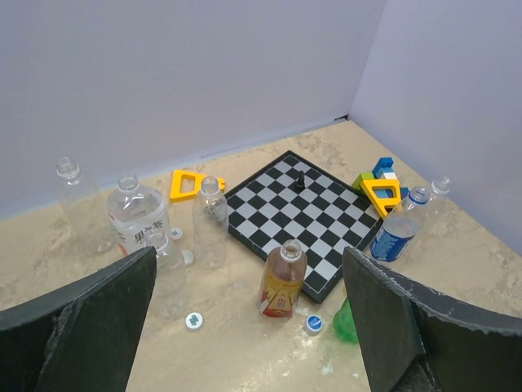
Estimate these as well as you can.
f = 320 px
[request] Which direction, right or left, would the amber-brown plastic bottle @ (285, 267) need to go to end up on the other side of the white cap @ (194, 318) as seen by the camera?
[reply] left
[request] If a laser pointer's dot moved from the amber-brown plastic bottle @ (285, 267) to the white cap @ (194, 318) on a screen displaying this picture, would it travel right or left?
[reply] left
